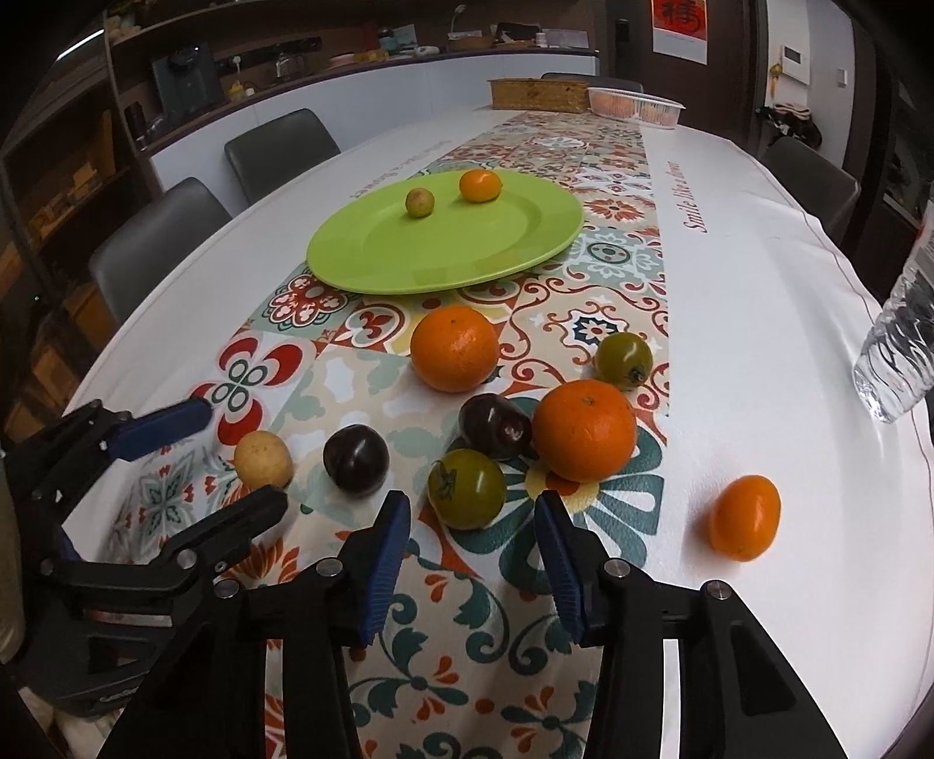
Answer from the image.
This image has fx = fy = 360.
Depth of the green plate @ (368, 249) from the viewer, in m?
Around 0.259 meters
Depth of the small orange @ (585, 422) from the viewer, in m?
Around 0.118 meters
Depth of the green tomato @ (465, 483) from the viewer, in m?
Around 0.117 meters
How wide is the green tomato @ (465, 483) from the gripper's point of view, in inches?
Around 1.1 inches
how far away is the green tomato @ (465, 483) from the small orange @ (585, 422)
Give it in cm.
Around 4.5 centimeters
